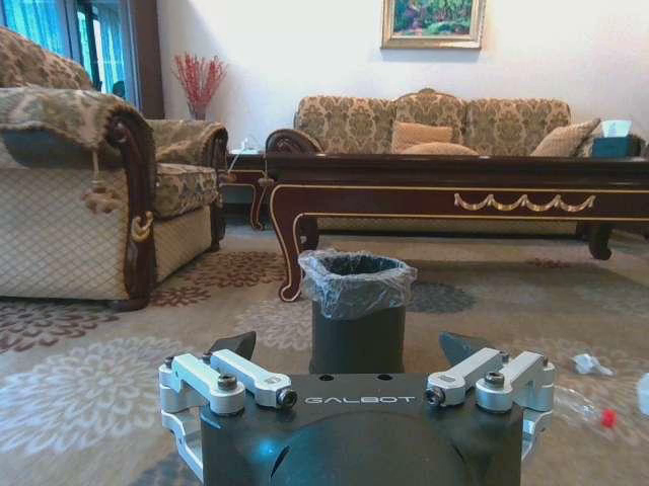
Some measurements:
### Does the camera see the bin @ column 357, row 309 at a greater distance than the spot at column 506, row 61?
no

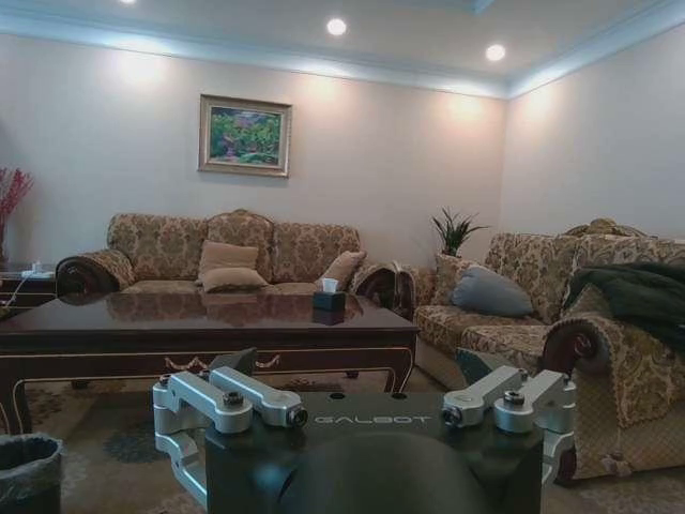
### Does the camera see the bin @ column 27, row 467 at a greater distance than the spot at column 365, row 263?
no

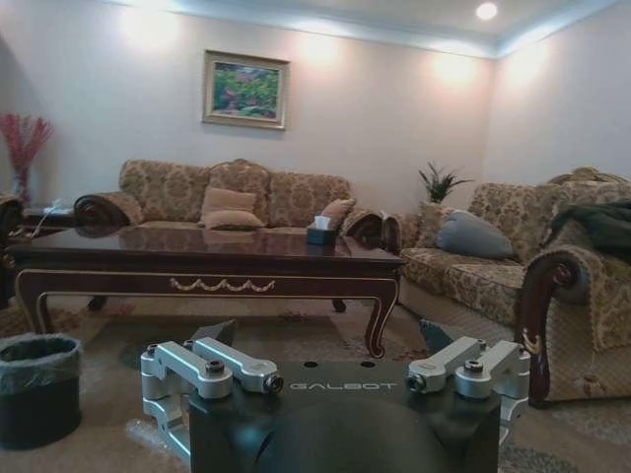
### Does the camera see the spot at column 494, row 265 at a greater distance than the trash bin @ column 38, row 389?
yes

